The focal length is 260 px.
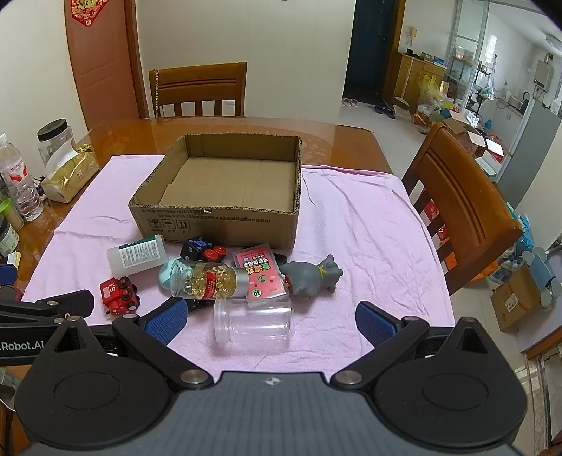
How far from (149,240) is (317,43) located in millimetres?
2074

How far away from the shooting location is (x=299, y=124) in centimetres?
71.5

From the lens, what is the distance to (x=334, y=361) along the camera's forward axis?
29.0 centimetres

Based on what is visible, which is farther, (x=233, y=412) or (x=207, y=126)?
(x=207, y=126)

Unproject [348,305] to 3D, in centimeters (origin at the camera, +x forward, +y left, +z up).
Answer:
(34.1, -10.5, -8.9)

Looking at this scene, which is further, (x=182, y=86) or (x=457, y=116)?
(x=457, y=116)

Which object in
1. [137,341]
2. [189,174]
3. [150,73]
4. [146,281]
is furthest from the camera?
[150,73]

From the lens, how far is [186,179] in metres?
0.489

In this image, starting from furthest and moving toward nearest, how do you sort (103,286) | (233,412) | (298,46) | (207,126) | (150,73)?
(298,46) → (150,73) → (207,126) → (103,286) → (233,412)

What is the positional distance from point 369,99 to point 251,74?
2.273 meters

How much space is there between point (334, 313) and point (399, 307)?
9.8cm

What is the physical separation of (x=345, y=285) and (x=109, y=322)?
1.123ft

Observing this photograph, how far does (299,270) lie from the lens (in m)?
0.334

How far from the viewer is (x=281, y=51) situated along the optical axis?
1.674 meters

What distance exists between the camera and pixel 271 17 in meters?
1.450

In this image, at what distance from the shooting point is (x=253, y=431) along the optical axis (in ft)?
0.131

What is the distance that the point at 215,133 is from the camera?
0.508m

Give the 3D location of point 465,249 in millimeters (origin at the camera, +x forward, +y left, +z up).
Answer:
(399, -370, -17)

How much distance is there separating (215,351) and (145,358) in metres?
0.254

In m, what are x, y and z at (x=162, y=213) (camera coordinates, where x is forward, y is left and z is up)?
(0.353, 0.157, 0.040)

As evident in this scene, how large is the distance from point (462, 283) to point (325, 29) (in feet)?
6.692

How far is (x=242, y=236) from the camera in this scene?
0.376 m

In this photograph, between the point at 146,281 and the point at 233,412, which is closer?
the point at 233,412
